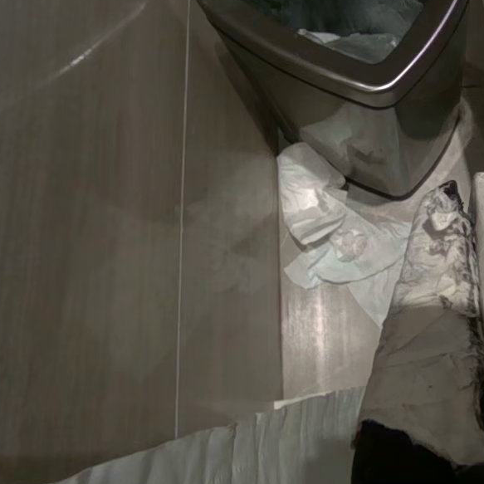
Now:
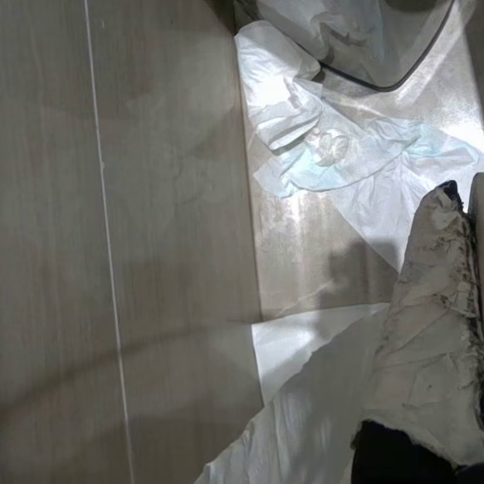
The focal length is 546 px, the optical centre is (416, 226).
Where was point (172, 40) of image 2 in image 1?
[233, 151]
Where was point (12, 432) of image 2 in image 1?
[104, 402]
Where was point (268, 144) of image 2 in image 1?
[299, 240]
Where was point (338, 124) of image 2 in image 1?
[358, 225]
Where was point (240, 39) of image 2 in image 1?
[282, 158]
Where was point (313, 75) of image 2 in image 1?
[339, 186]
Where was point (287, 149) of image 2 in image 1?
[315, 246]
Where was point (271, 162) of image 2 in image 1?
[300, 258]
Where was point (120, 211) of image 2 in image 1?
[188, 265]
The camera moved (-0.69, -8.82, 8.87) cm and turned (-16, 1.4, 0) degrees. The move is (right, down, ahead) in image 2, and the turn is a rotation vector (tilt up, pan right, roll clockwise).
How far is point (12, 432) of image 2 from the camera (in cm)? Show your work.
Match in image 1: (104, 402)
Lens distortion: too large to triangulate
Depth by eye ≈ 26.7 cm
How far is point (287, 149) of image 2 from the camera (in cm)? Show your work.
Match in image 1: (315, 246)
Lens distortion: small
With the camera's turn undone = (315, 246) rotated by (16, -1.4, 0) degrees = (298, 91)
Shift in y = 91 - 149 = -58 px
Pixels from centre = 91 - 226 = -135 px
Depth = (focal length * move down - pixels from centre * move ahead) / shift = (546 * (-8.82) - (-135) * 8.87) / (-58) = (-4815.72 - (-1197.45)) / (-58) = -3618.27 / (-58) = 62.4 cm
